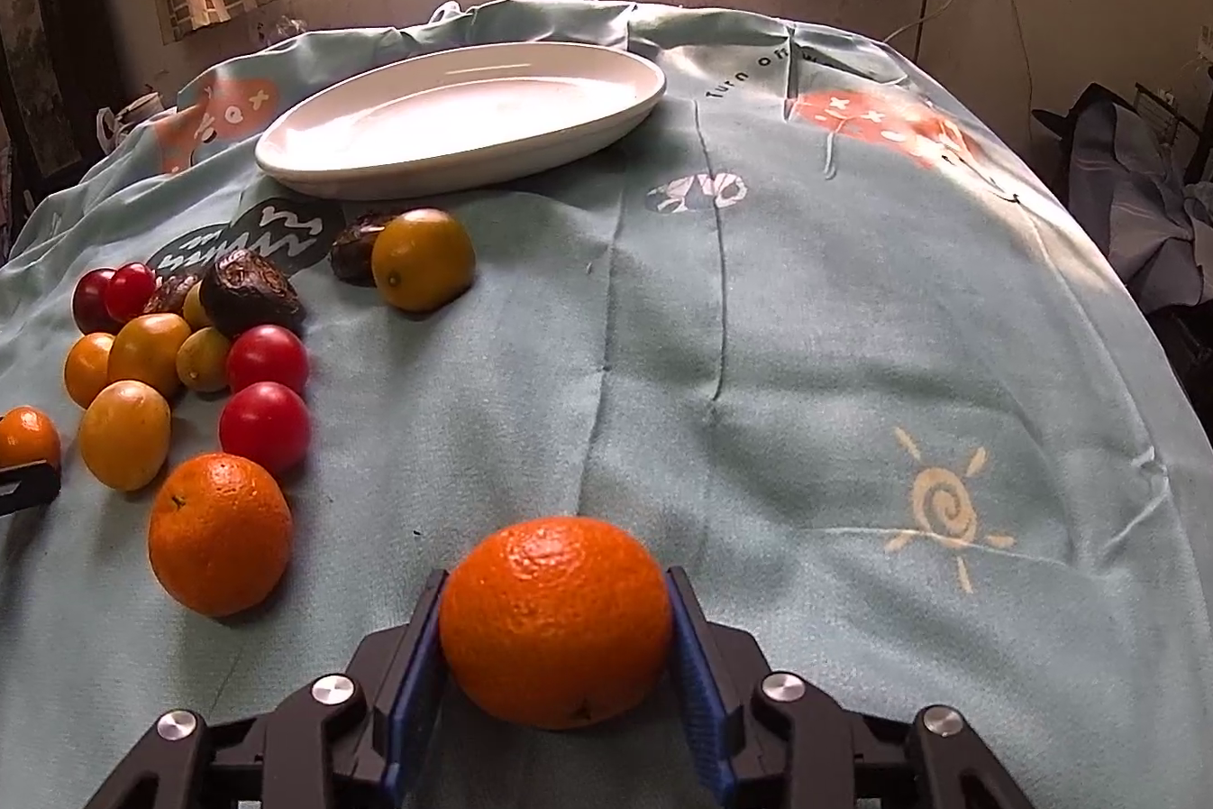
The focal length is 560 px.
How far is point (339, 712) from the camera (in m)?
0.069
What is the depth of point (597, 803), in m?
0.096
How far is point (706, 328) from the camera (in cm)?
17.1
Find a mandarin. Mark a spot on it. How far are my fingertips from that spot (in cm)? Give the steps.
Where the fingertips would meet: at (565, 596), depth ≈ 12.9 cm
Mandarin: at (555, 622), depth ≈ 8.7 cm
Forward = object depth - fingertip depth = 8.7 - 12.9 = -4.2 cm
Right of the fingertips ≈ -0.2 cm
Down from the fingertips ≈ -0.7 cm
Total distance = sqrt(forward^2 + right^2 + down^2) = sqrt((-4.2)^2 + (-0.2)^2 + (-0.7)^2) = 4.3 cm
